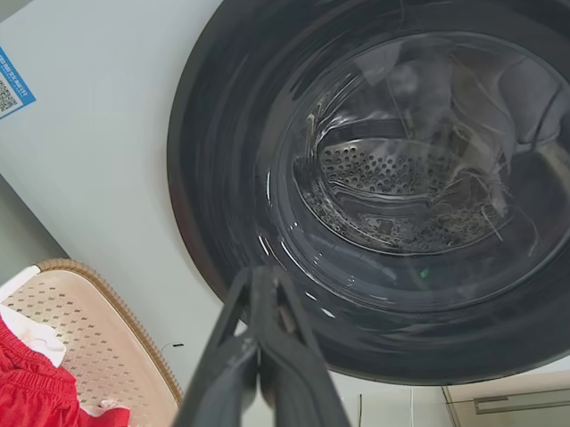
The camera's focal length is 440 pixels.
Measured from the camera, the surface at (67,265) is 41.0 cm away.
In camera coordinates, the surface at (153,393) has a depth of 49.4 cm.
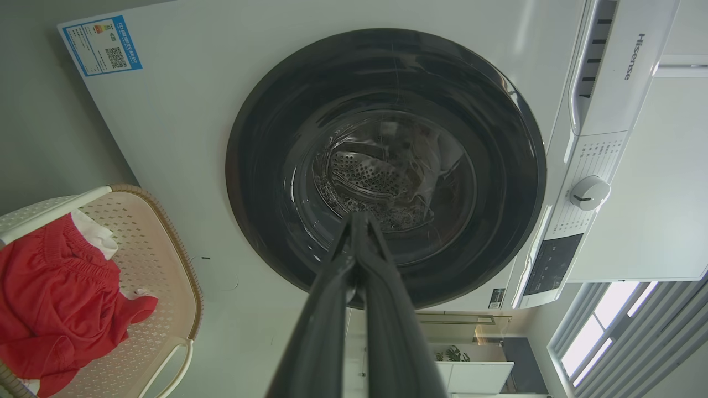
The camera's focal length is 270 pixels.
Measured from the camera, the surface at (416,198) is 48.3 cm away.
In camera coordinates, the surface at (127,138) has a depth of 43.1 cm.
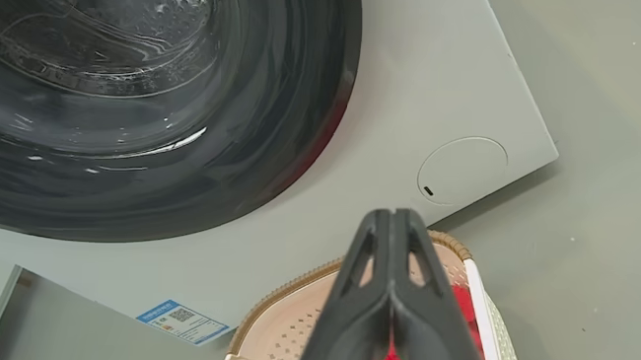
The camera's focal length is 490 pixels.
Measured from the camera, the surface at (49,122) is 53.9 cm away.
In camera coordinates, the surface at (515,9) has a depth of 88.0 cm.
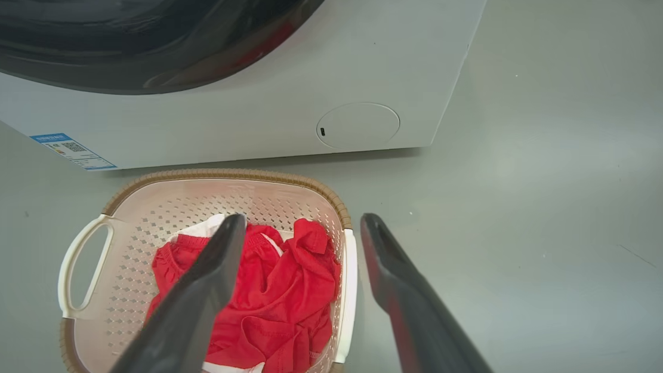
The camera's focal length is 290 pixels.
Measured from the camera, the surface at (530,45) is 55.0 cm away.
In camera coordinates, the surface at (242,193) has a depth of 34.8 cm.
